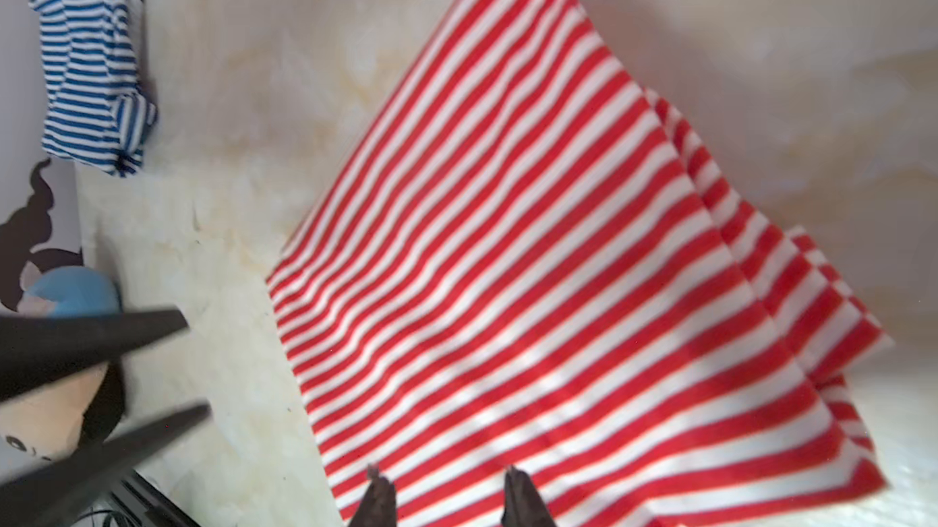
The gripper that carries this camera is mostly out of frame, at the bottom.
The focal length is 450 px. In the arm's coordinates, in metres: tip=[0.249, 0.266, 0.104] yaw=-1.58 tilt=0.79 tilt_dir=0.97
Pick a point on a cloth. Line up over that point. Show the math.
Cloth: pixel (543, 304)
Going straight down, the gripper lands at: (588, 388)
Gap right in the picture ≈ -0.016 m
Gap up in the picture ≈ 0.025 m
Picture right, in the arm's axes = (cos(yaw), sin(yaw)) = (cos(-1.58), sin(-1.58)) = (-0.009, -1.000)
Picture up, in the arm's axes = (-sin(yaw), cos(yaw)) = (1.000, -0.009)
Move = gap right * picture right + gap up * picture up = -0.016 * (-0.009, -1.000) + 0.025 * (1.000, -0.009) = (0.025, 0.016) m
Target = tip + move = (0.249, 0.266) + (0.025, 0.016) = (0.274, 0.282) m
Distance to move = sqrt(0.025^2 + 0.016^2) = 0.030 m
Lined up before the move (within 0.02 m)? 0.030 >= 0.02, so no
